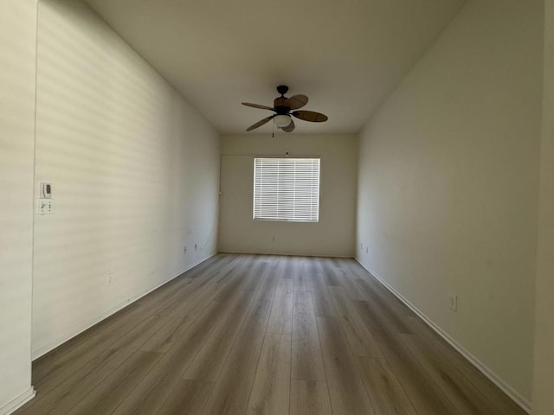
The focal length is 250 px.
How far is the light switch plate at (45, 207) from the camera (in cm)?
171.6
